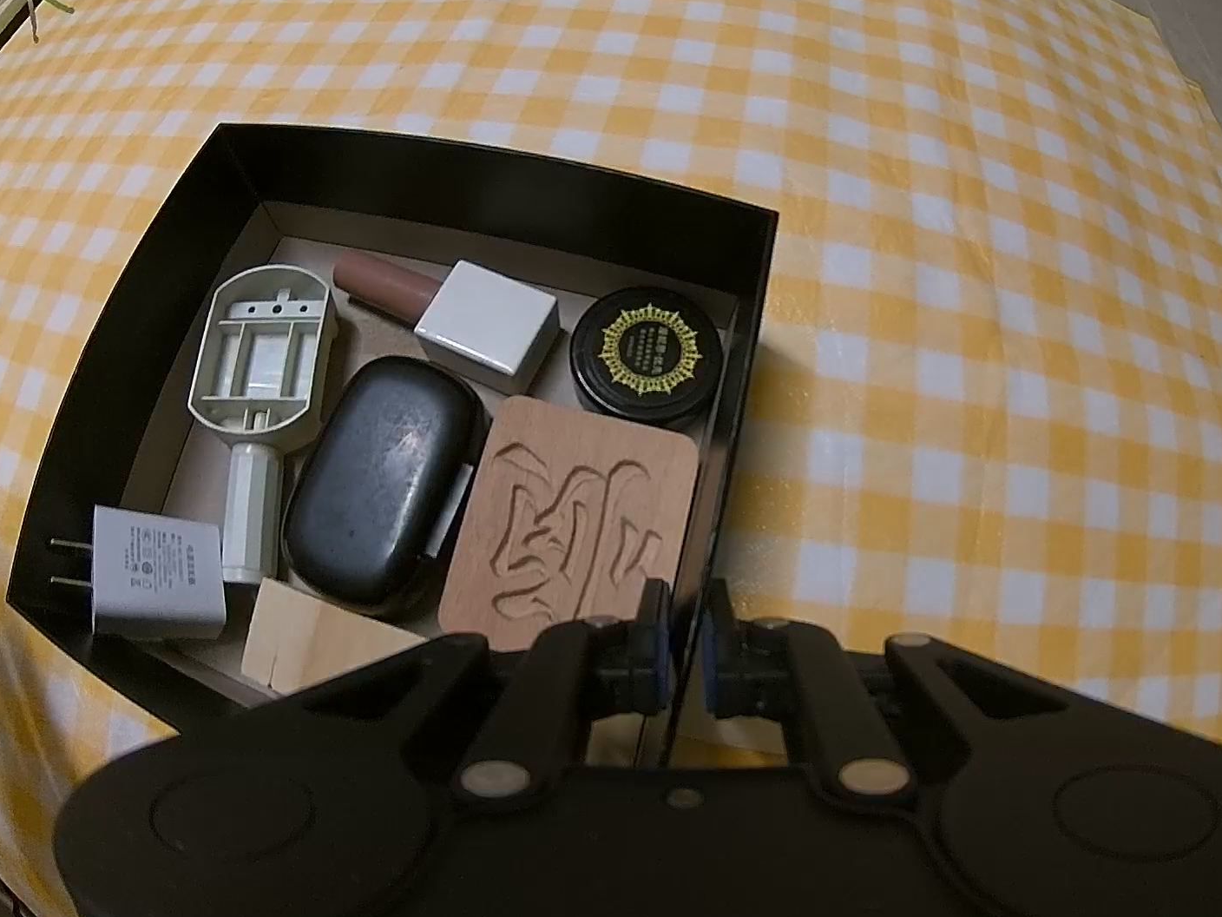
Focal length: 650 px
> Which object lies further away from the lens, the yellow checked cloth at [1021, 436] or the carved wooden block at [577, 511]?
the yellow checked cloth
